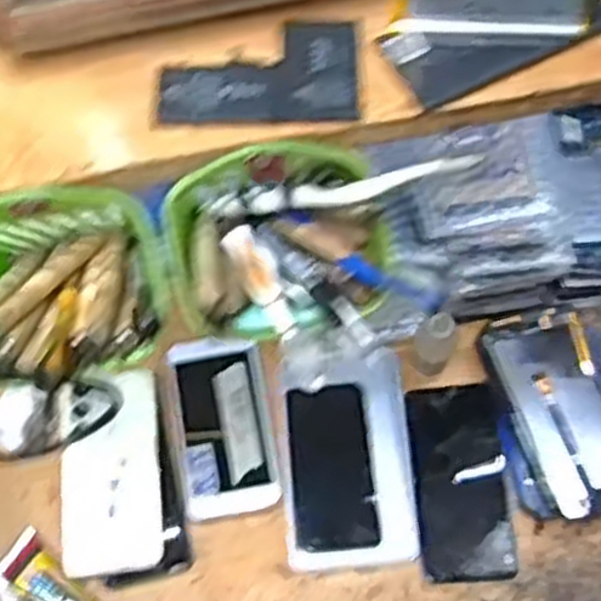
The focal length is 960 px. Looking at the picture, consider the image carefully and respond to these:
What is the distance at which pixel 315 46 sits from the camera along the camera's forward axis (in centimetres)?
46.8

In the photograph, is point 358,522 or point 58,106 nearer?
point 58,106

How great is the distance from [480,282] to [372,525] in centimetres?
21.1

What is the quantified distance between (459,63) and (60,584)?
50.2 centimetres

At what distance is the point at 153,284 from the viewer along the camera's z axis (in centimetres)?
47.2

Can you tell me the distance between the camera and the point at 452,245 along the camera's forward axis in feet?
2.33

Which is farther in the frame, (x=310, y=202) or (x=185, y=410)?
(x=185, y=410)

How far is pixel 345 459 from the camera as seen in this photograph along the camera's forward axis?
78.7 cm

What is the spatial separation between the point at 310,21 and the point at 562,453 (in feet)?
1.39

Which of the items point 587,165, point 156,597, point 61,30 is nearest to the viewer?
point 61,30

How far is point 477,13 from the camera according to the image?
467mm

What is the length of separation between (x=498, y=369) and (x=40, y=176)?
0.45m

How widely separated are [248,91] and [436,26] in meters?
0.10

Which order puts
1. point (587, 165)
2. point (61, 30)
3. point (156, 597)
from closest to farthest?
point (61, 30) < point (156, 597) < point (587, 165)

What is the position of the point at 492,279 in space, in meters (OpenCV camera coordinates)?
(0.151, -0.016, 0.753)

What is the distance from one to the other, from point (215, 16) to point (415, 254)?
289mm

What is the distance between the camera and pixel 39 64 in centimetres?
46.3

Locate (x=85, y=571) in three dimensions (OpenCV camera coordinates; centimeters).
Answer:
(-16.8, 21.1, 73.9)

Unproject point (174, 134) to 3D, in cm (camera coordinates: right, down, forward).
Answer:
(-5.9, -7.7, 45.7)

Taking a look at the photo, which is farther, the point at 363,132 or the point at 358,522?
the point at 358,522

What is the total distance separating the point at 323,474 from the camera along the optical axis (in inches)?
30.85

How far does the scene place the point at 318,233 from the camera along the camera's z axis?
19.41 inches

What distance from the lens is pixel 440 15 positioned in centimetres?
46.9
